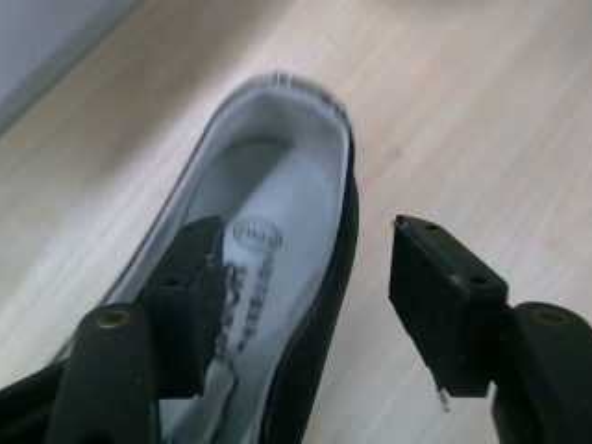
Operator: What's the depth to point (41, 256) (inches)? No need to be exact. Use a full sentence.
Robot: The distance from the camera to point (41, 256) is 6 in.
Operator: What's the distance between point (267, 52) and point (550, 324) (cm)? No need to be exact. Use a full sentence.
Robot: Point (267, 52) and point (550, 324) sit about 15 cm from each other.
